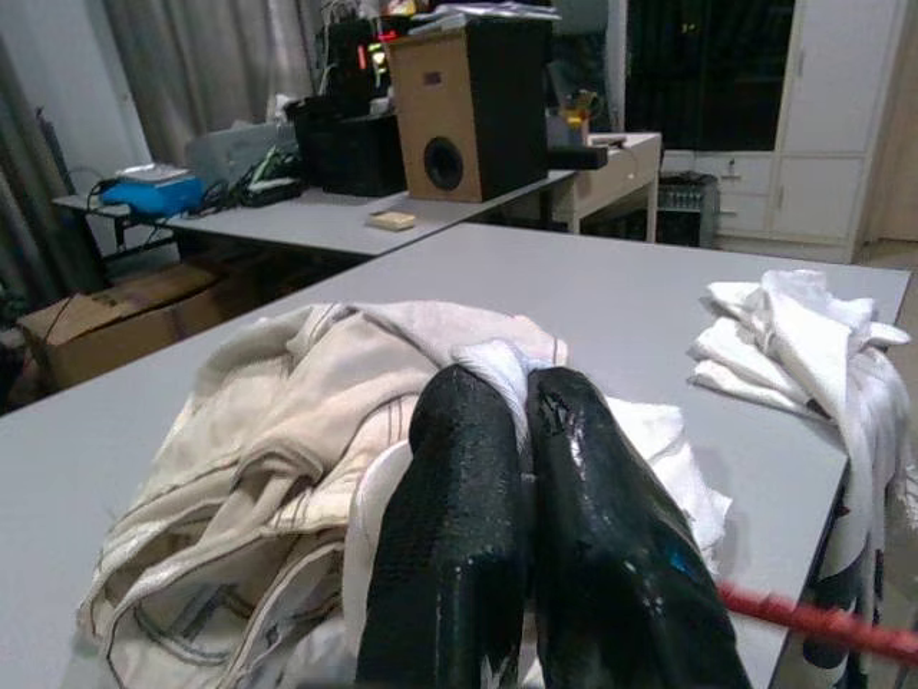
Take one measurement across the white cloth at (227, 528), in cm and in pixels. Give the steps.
True size ≈ 29.4 cm
Edge pixels: (105, 660), (439, 302)
Size in the image = √((439 - 105)² + (660 - 302)²) = 490 px
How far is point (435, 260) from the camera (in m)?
0.918
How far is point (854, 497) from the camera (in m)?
0.414
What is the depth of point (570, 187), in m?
1.424
